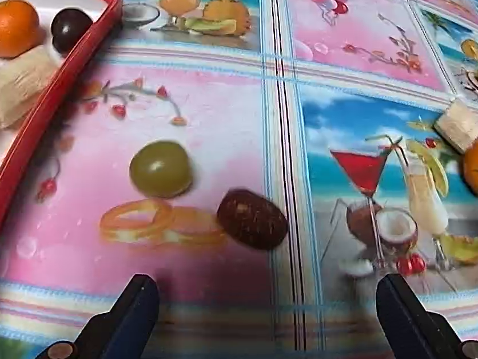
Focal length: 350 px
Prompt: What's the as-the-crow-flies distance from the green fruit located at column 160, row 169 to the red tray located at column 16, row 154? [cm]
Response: 6.1 cm

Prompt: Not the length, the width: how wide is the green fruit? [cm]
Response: 2.6 cm

